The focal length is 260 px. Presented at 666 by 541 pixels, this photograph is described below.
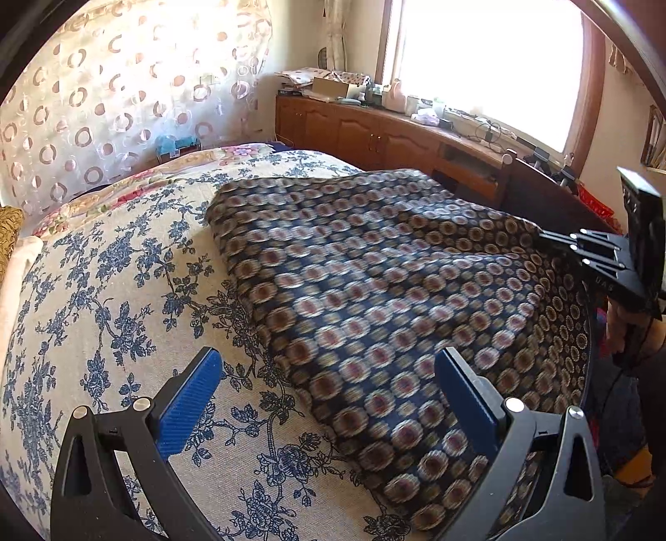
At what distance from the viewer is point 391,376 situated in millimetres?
135

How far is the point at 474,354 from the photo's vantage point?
0.14 meters

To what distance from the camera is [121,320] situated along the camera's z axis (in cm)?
15.7

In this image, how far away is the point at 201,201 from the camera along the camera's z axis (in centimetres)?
28.4

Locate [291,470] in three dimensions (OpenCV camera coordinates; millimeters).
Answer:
(-19, 100, 108)

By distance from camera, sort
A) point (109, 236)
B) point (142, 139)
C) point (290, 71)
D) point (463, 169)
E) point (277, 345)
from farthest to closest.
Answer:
point (290, 71) → point (142, 139) → point (463, 169) → point (109, 236) → point (277, 345)

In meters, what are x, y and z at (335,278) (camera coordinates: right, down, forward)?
(0.005, -0.002, 0.183)

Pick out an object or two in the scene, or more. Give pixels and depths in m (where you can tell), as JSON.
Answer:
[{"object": "cloth", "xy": [374, 291], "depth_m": 0.179}, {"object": "bed", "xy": [103, 291]}]

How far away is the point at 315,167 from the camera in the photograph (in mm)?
366

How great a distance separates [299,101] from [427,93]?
954mm

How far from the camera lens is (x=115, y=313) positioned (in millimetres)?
160

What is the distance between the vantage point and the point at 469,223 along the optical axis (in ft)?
0.77

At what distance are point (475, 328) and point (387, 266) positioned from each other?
0.08 meters

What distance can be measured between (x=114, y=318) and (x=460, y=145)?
1.38 meters

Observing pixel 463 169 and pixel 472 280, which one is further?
pixel 463 169

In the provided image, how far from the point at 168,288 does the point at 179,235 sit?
0.08 m

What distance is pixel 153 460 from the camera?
1.60 inches

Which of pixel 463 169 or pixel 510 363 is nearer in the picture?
pixel 510 363
